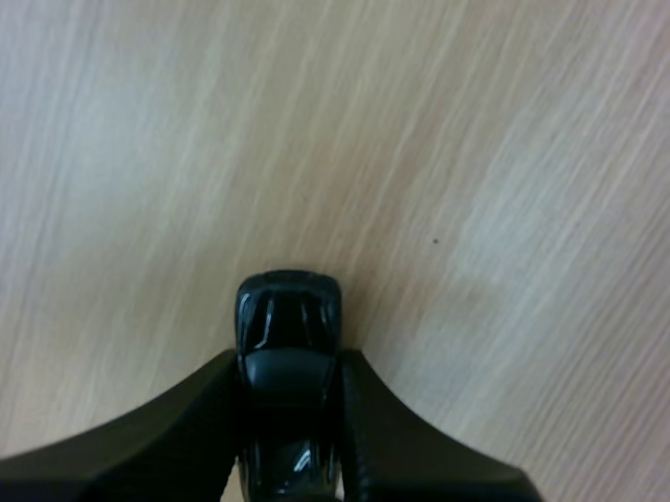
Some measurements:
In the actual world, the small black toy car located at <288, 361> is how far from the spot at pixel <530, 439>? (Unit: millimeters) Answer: about 84 millimeters
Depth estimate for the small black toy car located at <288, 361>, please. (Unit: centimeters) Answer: about 9.8 centimeters
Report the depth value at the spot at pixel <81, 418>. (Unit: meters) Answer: about 0.126 meters
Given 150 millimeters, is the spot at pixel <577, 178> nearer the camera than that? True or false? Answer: true
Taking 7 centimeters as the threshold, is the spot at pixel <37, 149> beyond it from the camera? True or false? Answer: true
